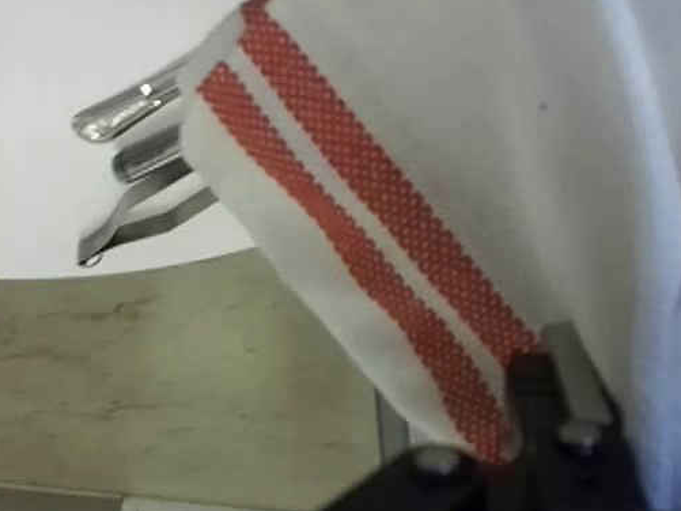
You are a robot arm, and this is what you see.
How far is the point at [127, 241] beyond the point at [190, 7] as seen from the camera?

91 mm

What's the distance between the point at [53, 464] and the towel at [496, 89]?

2335 mm

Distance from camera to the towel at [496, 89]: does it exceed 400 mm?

no

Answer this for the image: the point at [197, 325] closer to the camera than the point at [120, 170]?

no

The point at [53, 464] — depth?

2342 mm

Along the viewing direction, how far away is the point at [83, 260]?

699 mm

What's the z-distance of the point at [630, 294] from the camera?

146 mm

